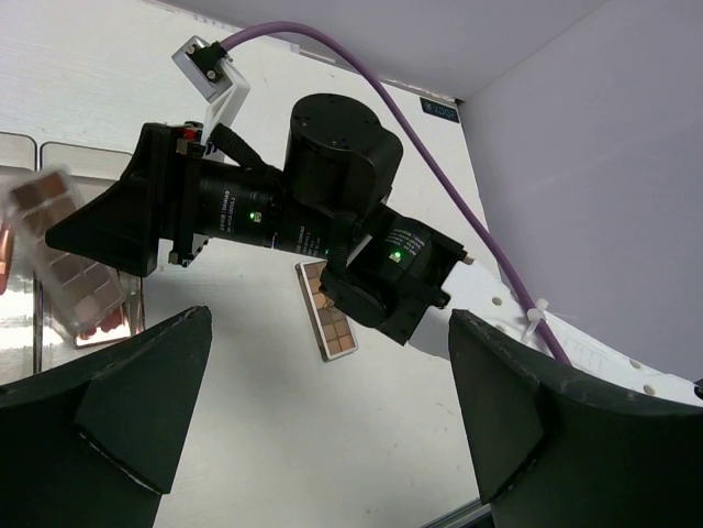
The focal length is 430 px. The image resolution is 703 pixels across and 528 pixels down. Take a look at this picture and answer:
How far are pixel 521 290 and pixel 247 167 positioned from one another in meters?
0.208

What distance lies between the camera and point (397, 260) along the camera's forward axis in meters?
0.286

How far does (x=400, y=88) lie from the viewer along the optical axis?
81.5cm

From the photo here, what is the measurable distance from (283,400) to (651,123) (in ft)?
2.253

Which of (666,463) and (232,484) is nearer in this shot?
(666,463)

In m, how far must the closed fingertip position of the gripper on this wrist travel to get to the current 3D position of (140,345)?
0.063

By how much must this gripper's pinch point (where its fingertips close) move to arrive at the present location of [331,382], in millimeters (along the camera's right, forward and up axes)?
(-10, 392, -126)

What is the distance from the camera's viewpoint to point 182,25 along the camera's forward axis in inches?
22.10

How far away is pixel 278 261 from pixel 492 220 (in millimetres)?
521

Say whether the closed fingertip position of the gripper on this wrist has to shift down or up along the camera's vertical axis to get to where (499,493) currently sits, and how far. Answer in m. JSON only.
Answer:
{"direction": "down", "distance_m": 0.036}

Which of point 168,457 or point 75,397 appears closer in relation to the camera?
point 75,397

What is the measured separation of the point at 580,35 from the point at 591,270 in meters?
0.410

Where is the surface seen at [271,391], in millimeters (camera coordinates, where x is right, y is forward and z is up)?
(-82, 493, -140)

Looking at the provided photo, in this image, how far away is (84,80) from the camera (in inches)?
18.39

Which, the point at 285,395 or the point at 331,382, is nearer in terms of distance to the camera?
the point at 285,395

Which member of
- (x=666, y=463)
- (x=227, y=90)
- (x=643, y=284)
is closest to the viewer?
(x=666, y=463)

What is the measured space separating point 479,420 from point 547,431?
0.040 metres

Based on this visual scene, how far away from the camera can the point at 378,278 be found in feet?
0.932

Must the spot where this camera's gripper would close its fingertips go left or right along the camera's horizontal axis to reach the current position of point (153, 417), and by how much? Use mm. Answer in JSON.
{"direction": "left", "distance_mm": 42}

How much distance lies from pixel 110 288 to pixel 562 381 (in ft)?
1.303

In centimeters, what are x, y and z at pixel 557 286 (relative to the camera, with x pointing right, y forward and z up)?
(38.9, 77.9, -3.3)

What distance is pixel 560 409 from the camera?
2.84 inches

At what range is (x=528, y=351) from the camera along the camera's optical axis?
102 mm

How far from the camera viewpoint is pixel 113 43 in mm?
499

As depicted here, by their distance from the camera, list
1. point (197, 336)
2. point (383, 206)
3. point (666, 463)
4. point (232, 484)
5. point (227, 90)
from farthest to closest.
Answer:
point (232, 484)
point (383, 206)
point (227, 90)
point (197, 336)
point (666, 463)

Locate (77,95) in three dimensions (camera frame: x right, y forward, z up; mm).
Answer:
(-286, 459, 186)

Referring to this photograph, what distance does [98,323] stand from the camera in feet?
1.321
